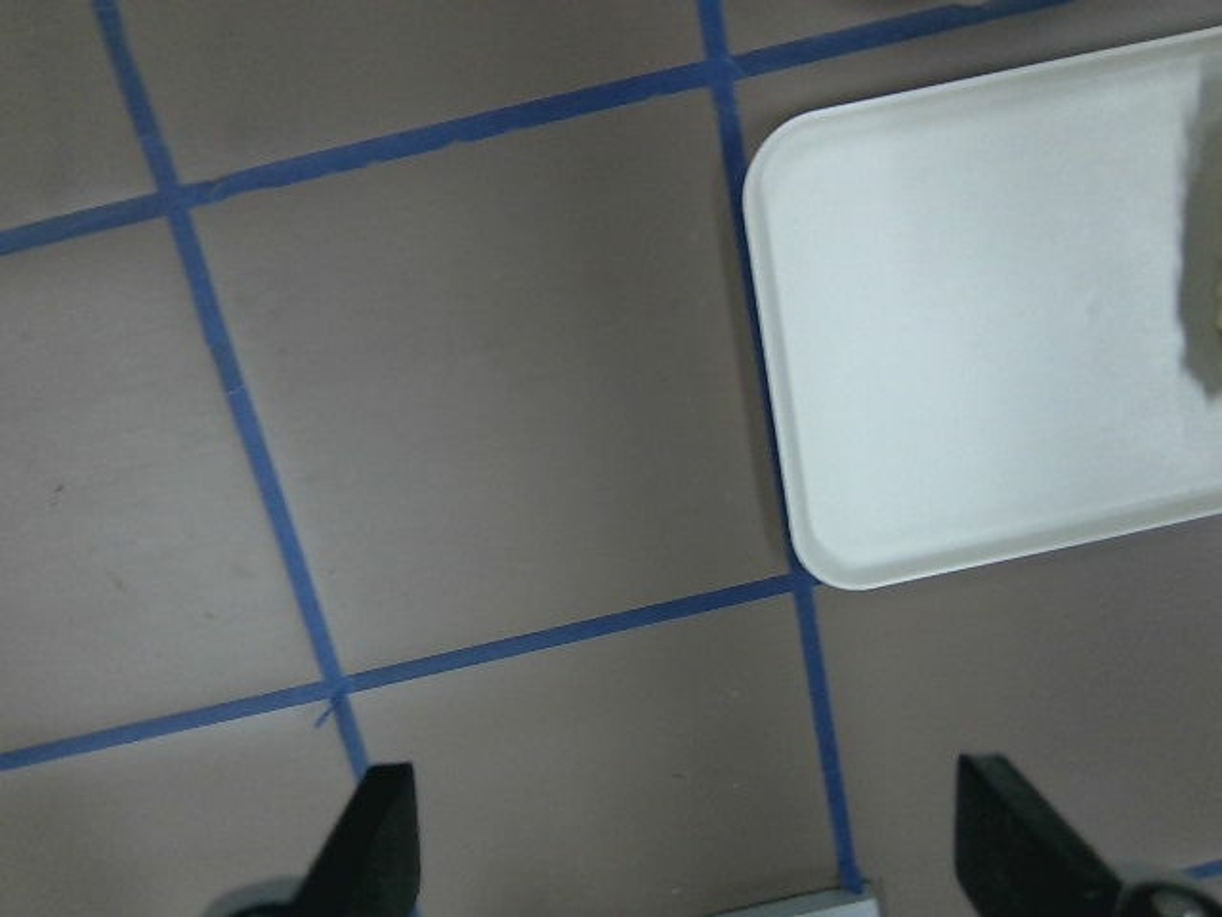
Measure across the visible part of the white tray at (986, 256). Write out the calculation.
Real size ≈ 22.7 cm
Opposite edges: (965, 80), (1060, 546)
Size in the image = √((1060 − 965)² + (546 − 80)²) = 476 px
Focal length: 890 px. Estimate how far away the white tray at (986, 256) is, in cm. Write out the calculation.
Distance = focal length × real size ÷ size in the image = 890 × 22.7 ÷ 476 = 42.4 cm
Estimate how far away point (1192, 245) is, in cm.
40.6
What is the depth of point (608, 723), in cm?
46.3
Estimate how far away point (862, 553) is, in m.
0.44
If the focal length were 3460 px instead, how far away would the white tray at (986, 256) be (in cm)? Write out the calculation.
Distance = focal length × real size ÷ size in the image = 3460 × 22.7 ÷ 476 = 165.0 cm
